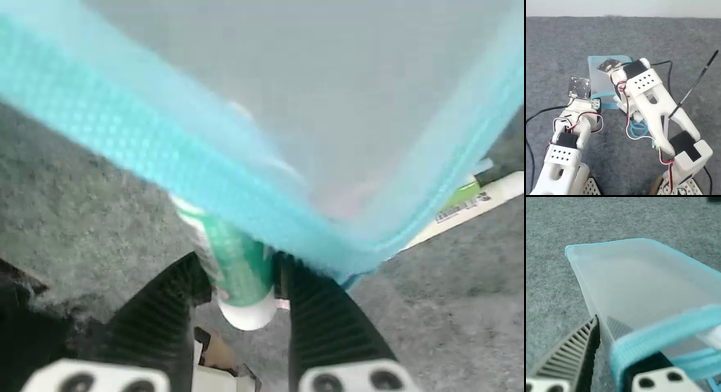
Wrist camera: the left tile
direct distance the green-and-white cylindrical tube @ <233, 249>–the green label @ <465, 195> (cm) = 14.2
camera depth of the point at <142, 346> (cm) = 8.2
which farther the green-and-white cylindrical tube @ <233, 249> or the green label @ <465, 195> = green label
lens-to-point at <149, 225> distance (cm) = 21.1
farthest of the point at <381, 44> and the point at <353, 353> = point at <381, 44>
